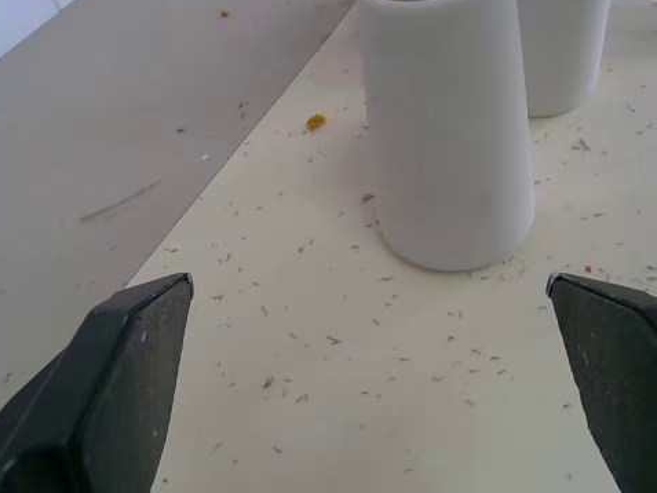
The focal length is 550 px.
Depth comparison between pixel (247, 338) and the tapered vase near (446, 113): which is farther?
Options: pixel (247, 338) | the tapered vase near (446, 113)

pixel (247, 338)

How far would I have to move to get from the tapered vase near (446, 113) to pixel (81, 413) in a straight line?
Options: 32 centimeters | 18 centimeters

18 centimeters

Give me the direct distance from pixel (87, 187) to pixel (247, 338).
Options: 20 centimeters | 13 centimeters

20 centimeters

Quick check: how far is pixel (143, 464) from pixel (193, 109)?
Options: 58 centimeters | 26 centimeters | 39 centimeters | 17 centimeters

39 centimeters

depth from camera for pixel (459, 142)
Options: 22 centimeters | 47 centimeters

22 centimeters

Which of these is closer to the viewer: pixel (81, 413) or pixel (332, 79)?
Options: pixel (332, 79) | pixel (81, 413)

pixel (81, 413)

